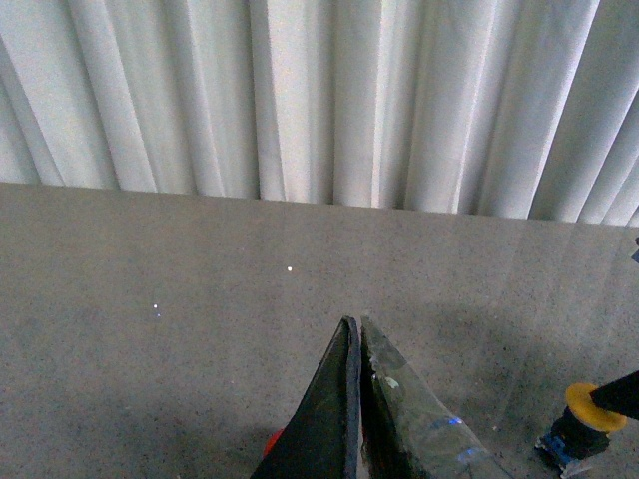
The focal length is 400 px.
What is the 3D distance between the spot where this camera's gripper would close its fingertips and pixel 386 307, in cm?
38.3

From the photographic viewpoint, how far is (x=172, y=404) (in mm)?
355

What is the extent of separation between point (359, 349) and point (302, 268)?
18.20 inches

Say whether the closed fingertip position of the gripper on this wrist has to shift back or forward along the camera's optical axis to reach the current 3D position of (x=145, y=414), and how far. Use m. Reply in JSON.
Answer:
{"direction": "forward", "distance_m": 0.244}

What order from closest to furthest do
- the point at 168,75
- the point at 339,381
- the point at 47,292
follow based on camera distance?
the point at 339,381, the point at 47,292, the point at 168,75

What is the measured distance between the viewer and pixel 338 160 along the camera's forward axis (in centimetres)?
66.5

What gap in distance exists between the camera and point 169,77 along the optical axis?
24.53 inches

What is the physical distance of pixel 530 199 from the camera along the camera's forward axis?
650 mm

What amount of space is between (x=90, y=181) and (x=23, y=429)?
0.530 meters

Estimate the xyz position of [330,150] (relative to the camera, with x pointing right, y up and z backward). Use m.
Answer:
(0.020, 0.160, -0.671)

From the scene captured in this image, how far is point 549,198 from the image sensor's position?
660 millimetres

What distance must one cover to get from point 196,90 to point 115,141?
0.181 meters

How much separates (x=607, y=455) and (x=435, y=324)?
0.601ft

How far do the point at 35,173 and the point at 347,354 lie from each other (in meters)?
0.903

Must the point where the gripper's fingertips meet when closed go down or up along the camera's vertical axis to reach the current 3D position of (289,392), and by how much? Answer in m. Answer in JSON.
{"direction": "down", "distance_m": 0.115}

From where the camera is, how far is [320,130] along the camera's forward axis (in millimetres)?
654

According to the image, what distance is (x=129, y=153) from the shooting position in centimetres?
68.6

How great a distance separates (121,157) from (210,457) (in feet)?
1.836

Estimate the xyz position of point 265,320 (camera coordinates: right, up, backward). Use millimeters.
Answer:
(-61, -86, -453)

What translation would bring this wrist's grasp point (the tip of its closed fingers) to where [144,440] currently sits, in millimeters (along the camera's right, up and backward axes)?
(-153, -139, -223)

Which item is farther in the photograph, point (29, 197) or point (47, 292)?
point (29, 197)

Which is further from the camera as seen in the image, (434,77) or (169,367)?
(434,77)

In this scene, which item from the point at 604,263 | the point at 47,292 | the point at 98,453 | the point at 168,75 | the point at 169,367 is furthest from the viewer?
the point at 168,75

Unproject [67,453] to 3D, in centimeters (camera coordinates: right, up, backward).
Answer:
(-20.1, -16.6, -31.5)

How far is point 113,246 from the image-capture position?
0.591m

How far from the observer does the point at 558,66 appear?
52.6 centimetres

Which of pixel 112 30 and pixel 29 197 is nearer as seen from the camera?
pixel 112 30
